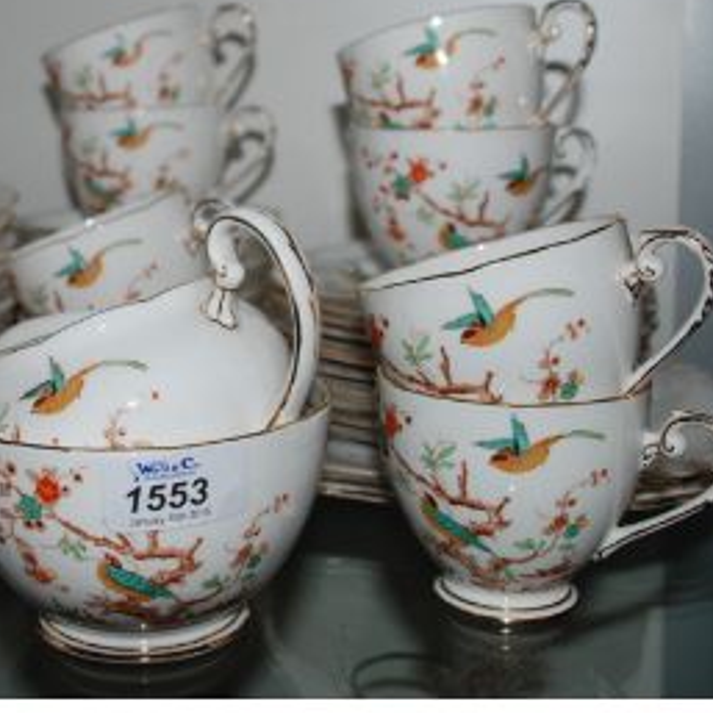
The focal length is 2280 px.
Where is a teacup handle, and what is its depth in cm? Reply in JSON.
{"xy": [292, 287], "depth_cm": 66.5}
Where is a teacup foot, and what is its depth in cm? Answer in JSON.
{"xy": [142, 639], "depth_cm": 68.8}
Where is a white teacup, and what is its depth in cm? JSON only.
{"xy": [528, 489], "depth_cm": 68.4}
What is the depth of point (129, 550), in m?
0.659
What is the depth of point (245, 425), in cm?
66.4
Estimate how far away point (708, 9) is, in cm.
85.5
